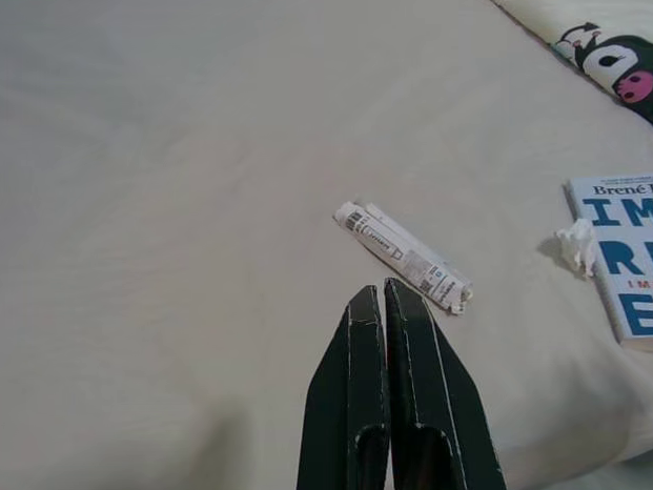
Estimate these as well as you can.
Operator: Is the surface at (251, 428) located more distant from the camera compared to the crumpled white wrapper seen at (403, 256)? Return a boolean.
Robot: False
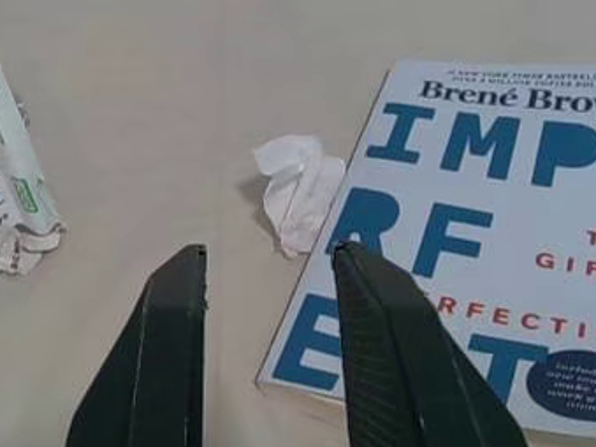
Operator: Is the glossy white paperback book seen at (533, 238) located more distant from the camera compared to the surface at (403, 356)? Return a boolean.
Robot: True
